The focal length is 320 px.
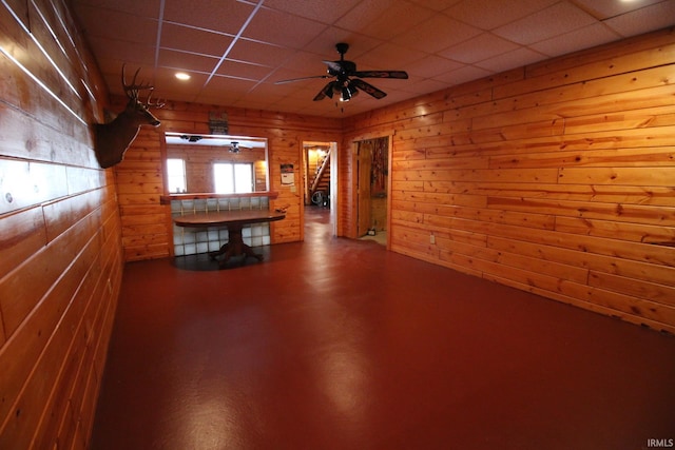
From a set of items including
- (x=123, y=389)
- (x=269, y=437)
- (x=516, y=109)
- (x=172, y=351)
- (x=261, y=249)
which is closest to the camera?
(x=269, y=437)

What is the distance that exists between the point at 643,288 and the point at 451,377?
85.7 inches

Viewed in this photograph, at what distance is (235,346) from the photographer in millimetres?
2572

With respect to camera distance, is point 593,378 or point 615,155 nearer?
point 593,378

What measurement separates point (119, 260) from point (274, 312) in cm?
245

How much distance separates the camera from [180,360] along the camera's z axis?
237 cm

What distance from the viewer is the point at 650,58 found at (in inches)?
109

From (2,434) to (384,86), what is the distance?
4626mm

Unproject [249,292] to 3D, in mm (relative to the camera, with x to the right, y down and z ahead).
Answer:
(-1043, 800, 3732)

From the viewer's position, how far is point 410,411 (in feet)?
6.14

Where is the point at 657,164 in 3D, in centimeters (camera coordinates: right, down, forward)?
(279, -52, 275)

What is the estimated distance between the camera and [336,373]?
7.29 feet

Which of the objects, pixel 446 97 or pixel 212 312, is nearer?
pixel 212 312

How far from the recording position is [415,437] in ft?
5.54

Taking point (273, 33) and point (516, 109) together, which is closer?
point (273, 33)

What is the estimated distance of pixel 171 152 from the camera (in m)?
11.5

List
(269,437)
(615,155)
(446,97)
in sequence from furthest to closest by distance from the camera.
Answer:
(446,97), (615,155), (269,437)

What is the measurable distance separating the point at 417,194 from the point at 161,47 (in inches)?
153

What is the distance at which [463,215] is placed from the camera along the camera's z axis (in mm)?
4434

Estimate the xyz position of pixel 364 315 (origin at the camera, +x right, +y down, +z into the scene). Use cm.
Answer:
(27, 90, 312)

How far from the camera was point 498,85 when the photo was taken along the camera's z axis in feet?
12.7

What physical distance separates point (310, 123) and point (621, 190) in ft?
16.5

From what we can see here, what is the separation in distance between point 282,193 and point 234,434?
494 cm
